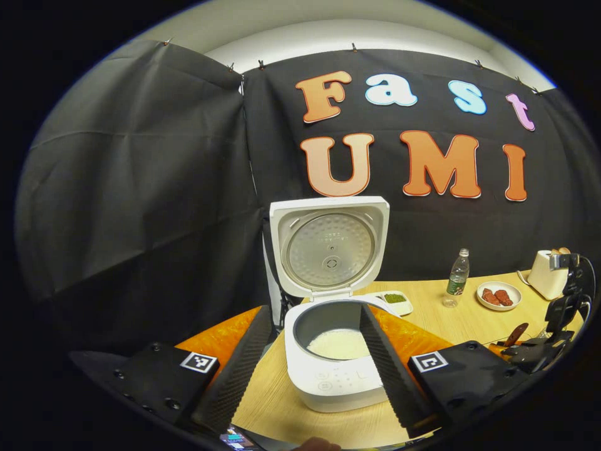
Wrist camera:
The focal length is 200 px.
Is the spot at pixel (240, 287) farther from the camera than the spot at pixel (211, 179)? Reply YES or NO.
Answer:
YES
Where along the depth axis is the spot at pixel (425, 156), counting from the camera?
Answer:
It's 64.8 cm away.
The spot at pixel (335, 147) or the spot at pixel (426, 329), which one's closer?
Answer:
That would be the spot at pixel (426, 329).
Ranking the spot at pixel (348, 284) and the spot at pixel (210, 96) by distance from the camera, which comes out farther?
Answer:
The spot at pixel (210, 96) is the farther one.
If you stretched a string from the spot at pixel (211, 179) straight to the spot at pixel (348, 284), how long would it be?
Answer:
Roughly 67.2 cm in a straight line.
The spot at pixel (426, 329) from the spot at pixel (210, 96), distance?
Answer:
Straight line: 133.4 cm.
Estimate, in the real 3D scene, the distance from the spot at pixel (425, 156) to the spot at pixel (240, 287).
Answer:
Looks like 104.3 cm.
